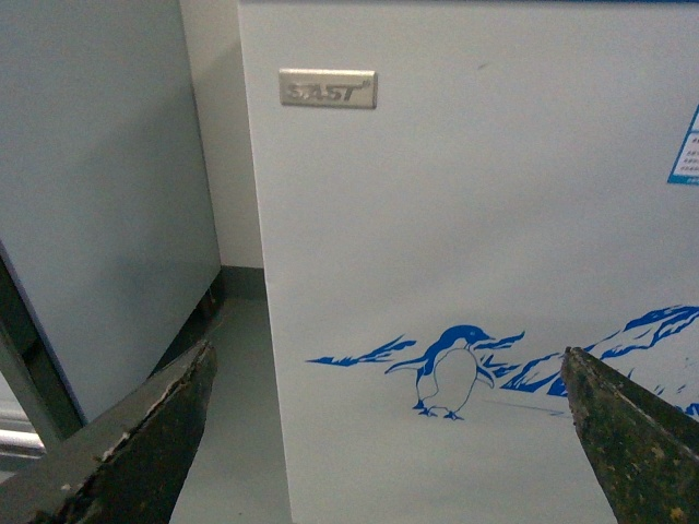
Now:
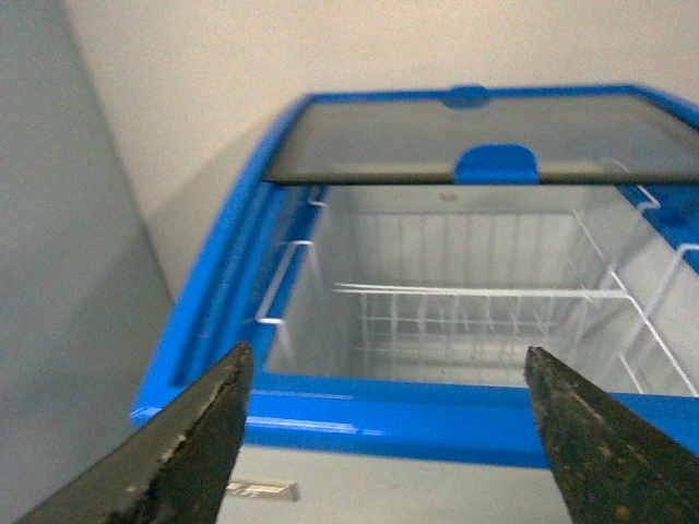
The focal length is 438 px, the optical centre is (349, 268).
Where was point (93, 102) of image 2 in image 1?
[180, 30]
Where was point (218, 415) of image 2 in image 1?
on the gripper
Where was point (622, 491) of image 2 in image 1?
on the gripper
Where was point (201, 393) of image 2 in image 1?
on the gripper
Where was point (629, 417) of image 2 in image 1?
on the gripper
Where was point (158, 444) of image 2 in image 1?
on the gripper
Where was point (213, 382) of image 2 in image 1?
on the gripper
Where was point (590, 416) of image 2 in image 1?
on the gripper
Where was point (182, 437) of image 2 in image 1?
on the gripper
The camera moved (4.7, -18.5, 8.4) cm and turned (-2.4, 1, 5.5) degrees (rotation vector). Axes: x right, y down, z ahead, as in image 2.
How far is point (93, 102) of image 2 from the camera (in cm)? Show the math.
Same point in image 1: (180, 30)
Lens distortion: small
Corrected for the turn = (180, 30) rotated by (2.4, -1, -5.5) degrees = (143, 22)
Disparity in y = 22 - 102 = -80 px
Pixels from centre = 22 - 268 = -246 px
Depth = (focal length * move down - pixels from centre * move ahead) / disparity = (438 * (-18.5) - (-246) * 8.4) / (-80) = (-8103 - (-2066.4)) / (-80) = -6036.6 / (-80) = 75.5 cm
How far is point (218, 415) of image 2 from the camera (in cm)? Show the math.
Same point in image 1: it moves with the camera, so can't triangulate
Estimated depth: about 7.8 cm
